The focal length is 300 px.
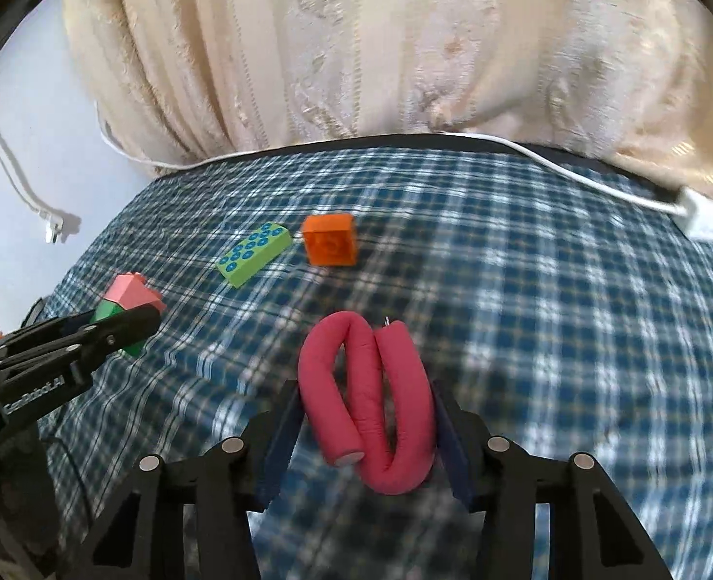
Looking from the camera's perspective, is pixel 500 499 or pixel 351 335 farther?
pixel 351 335

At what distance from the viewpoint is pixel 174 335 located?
199 millimetres

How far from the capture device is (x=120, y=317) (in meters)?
0.12

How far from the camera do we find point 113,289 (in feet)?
0.46

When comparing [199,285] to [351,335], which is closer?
[351,335]

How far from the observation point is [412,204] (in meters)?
0.24

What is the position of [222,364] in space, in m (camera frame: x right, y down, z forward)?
(-0.083, 0.045, 0.169)

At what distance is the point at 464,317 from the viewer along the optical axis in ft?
0.52

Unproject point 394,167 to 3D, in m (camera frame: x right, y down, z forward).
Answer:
(0.039, -0.130, 0.298)

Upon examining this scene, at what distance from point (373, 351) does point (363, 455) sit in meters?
0.04

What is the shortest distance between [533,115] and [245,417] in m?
0.38

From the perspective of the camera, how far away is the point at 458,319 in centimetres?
16.0

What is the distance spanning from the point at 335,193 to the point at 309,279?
0.364ft

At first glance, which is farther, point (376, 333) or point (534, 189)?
point (534, 189)

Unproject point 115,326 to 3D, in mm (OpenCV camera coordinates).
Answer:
(-125, 17, 119)

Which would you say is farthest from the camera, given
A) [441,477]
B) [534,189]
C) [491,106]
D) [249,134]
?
[249,134]

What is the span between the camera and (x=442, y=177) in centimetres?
26.7

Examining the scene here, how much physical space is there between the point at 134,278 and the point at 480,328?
0.20 m

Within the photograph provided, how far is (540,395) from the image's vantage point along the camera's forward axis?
0.390 ft

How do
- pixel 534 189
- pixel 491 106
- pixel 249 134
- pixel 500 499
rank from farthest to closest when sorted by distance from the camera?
pixel 249 134 → pixel 491 106 → pixel 534 189 → pixel 500 499

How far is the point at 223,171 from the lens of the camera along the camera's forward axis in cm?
42.6

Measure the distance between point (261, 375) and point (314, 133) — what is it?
37.2cm

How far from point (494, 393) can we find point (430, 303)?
0.213 ft
